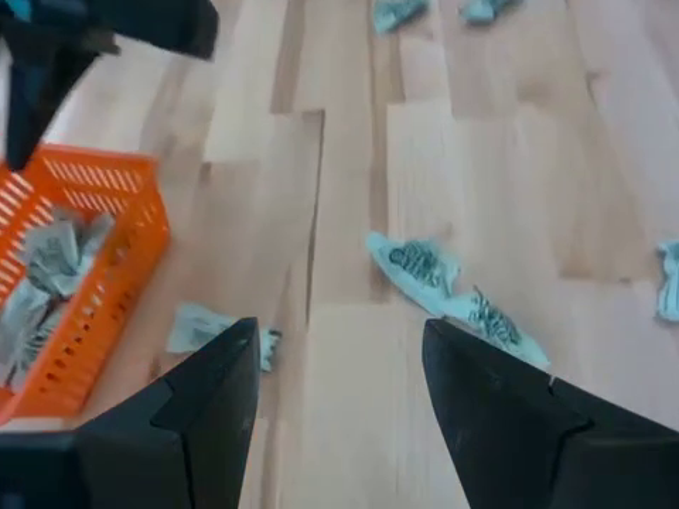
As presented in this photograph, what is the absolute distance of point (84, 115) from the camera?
0.37 meters

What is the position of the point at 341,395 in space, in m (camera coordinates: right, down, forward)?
(0.001, 0.070, 0.227)

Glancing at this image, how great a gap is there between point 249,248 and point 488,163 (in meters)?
0.16

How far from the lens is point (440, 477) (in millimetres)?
204

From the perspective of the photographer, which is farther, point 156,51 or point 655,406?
point 156,51

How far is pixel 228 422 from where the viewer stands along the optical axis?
2.95 inches

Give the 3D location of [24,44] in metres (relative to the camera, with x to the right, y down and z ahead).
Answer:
(-0.130, -0.087, 0.178)

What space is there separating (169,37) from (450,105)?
20.5 cm

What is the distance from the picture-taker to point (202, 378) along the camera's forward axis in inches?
2.84

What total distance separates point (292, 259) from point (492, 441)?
20.3 cm

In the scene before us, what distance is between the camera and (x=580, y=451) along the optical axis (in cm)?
5.8

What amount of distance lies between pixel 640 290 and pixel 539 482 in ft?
0.69

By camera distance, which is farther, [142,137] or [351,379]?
[142,137]

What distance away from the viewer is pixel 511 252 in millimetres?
257

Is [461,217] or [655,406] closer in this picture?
[655,406]

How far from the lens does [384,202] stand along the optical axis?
285 mm

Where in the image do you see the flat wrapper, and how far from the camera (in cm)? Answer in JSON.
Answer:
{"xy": [446, 287], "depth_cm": 24.3}

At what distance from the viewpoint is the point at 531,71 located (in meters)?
0.33
